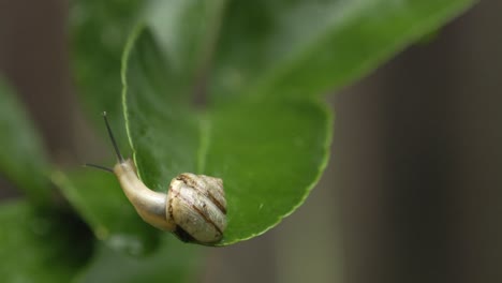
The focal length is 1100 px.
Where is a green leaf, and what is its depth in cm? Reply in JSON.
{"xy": [226, 144], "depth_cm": 19.7}
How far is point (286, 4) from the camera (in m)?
0.239
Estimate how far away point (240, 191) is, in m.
0.174
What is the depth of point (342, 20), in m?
0.231
